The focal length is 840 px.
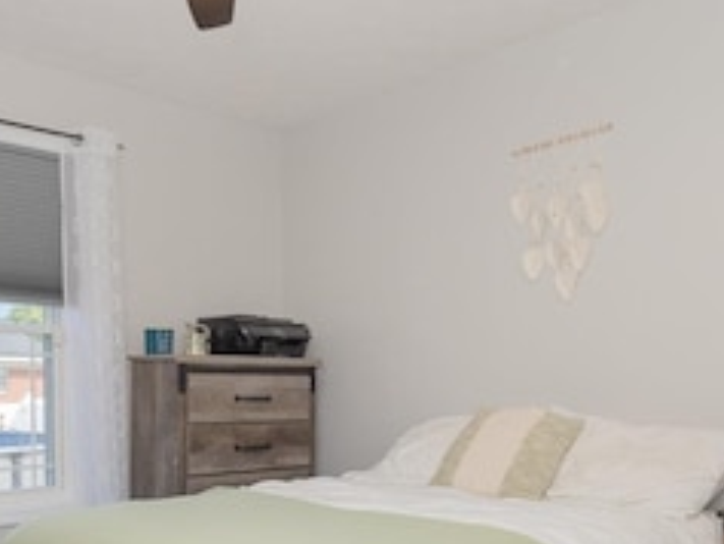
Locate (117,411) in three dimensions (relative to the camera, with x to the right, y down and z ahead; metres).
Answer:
(-1.13, 0.65, 3.72)

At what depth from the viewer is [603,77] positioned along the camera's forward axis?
360 centimetres

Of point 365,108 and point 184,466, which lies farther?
point 365,108

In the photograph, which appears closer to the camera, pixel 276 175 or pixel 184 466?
pixel 184 466

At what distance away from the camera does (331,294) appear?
4.52m

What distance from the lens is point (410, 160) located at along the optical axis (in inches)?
167

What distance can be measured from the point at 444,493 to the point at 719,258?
4.25 ft

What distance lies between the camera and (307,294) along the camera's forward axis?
4656 mm

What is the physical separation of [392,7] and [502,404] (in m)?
1.69

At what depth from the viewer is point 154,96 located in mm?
4285

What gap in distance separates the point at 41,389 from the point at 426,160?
6.96ft

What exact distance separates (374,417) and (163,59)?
1962 millimetres

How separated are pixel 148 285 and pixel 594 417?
2.17 metres

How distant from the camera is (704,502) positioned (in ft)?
9.01

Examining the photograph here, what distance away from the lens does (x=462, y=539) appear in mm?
2074

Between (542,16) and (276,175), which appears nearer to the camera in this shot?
(542,16)

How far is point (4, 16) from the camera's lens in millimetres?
3411

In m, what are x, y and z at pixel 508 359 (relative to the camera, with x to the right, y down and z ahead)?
(0.63, 0.40, 3.72)

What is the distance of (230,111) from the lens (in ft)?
15.0

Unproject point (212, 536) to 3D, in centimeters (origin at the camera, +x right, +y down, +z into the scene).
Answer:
(-39, 69, 208)

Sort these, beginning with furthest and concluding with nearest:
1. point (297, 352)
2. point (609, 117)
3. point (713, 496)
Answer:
point (297, 352), point (609, 117), point (713, 496)

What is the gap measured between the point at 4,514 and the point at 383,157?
8.18 ft

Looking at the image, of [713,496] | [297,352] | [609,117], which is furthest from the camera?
[297,352]
